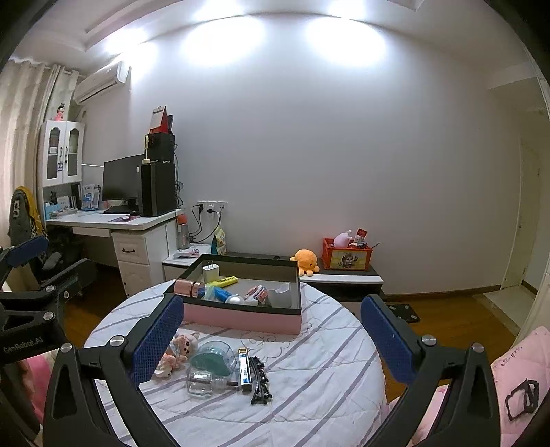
Say which is more distant from the camera: the tray seen at (x=241, y=316) or the small bottle seen at (x=203, y=380). Reply in plain English.
=> Between the tray seen at (x=241, y=316) and the small bottle seen at (x=203, y=380), the one lying at greater depth is the tray.
Say which is more distant from the camera: the doll seen at (x=179, y=350) or the rose-gold cylinder seen at (x=188, y=287). Reply in plain English.
=> Between the doll seen at (x=179, y=350) and the rose-gold cylinder seen at (x=188, y=287), the one lying at greater depth is the rose-gold cylinder.
Say which is more distant from the camera: the tabletop seen at (x=309, y=385) or the point at (x=276, y=132). Reply in plain English.
=> Between the tabletop seen at (x=309, y=385) and the point at (x=276, y=132), the one lying at greater depth is the point at (x=276, y=132).
Say which is more distant from the camera: the point at (x=199, y=61) or the teal case seen at (x=211, y=356). Reply in plain English.
=> Between the point at (x=199, y=61) and the teal case seen at (x=211, y=356), the one lying at greater depth is the point at (x=199, y=61).
